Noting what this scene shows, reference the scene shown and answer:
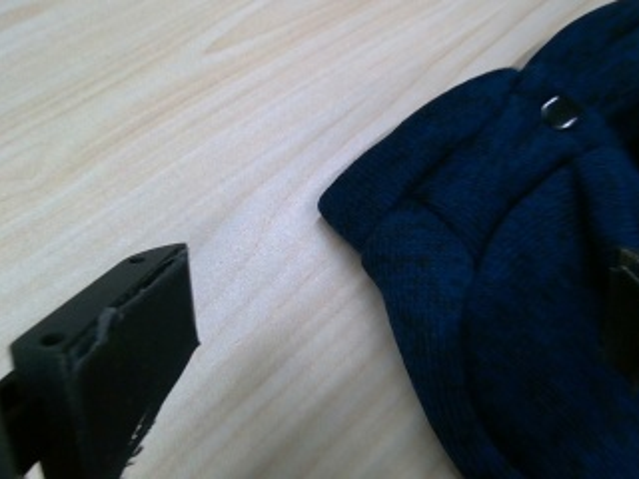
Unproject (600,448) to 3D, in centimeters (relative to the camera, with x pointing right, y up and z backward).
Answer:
(7.0, -5.2, -10.2)

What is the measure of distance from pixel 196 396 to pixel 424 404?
6.2 centimetres

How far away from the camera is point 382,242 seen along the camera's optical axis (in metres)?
0.11

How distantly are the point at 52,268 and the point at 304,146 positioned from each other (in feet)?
0.28

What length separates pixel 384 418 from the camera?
0.12 meters

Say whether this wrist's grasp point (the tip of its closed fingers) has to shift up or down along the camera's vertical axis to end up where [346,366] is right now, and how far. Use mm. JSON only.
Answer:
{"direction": "down", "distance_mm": 31}

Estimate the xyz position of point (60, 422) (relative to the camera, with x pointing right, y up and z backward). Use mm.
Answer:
(-35, -25, -61)

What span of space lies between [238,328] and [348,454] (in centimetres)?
4.7

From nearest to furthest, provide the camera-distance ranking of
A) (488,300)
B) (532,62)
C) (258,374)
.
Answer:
(488,300) → (258,374) → (532,62)

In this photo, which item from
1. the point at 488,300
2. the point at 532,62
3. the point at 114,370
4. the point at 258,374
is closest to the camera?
the point at 114,370

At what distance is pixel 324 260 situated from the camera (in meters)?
0.14

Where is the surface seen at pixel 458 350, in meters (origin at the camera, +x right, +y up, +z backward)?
(0.034, -0.027, -0.102)

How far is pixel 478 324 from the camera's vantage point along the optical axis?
0.10 metres

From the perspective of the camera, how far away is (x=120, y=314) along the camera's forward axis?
7.0 cm

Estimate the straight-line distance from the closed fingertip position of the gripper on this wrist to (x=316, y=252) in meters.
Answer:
0.04

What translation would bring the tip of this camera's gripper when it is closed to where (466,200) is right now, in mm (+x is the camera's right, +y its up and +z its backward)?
(19, 17, -1)

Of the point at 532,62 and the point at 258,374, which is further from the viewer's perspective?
the point at 532,62

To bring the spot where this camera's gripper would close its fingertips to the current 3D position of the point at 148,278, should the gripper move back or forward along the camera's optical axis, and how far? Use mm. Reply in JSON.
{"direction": "back", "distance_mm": 31}

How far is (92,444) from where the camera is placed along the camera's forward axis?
0.06 metres

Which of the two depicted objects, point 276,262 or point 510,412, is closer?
point 510,412

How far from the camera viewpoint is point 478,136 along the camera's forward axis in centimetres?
12.4

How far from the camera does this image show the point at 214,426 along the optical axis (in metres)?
0.12

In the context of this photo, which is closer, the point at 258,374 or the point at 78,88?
the point at 258,374

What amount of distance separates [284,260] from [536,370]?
0.08 meters

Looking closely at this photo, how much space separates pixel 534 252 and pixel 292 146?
0.288 feet

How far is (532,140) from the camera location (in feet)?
0.41

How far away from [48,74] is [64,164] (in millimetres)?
39
